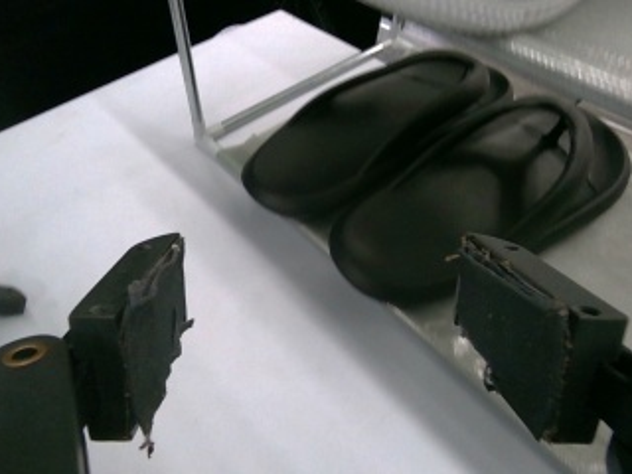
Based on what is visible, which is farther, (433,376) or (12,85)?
(12,85)

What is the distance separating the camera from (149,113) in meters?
0.410

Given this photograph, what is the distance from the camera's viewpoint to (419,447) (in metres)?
0.242

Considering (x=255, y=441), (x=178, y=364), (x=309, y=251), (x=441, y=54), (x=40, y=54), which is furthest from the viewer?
(x=40, y=54)

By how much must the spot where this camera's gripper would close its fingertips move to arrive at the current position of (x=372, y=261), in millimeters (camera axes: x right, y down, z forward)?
(35, 9, 162)

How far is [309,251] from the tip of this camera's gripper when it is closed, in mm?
206

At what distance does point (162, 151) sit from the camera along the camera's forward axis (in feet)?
1.241

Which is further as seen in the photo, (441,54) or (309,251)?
(441,54)

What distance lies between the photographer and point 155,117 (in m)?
0.407

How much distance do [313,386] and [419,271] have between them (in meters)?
0.096

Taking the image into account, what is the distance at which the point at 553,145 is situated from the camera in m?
0.358

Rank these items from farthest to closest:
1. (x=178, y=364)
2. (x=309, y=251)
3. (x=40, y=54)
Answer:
1. (x=40, y=54)
2. (x=309, y=251)
3. (x=178, y=364)

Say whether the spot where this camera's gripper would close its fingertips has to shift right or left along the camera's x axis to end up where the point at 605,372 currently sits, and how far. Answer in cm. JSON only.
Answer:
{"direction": "right", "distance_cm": 4.6}

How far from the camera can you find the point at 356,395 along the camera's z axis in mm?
258

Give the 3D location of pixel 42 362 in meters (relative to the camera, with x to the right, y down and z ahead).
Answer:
(-0.041, 0.019, 0.061)

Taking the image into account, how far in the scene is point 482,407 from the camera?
0.845 feet

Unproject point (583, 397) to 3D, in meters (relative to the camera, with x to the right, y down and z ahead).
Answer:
(0.044, 0.027, 0.074)

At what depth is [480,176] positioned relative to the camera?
328 mm

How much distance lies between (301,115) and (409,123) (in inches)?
3.52

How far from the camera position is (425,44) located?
49.4 centimetres

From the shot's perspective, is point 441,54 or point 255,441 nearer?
point 255,441

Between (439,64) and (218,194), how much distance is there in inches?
8.63

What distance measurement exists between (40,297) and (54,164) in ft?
0.451

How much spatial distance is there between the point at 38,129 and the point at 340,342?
1.148 ft

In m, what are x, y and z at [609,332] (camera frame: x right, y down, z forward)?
(0.046, 0.015, 0.071)

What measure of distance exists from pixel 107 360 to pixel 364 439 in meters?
0.209

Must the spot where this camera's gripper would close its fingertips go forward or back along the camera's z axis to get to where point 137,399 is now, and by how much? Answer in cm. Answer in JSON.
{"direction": "back", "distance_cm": 4.2}
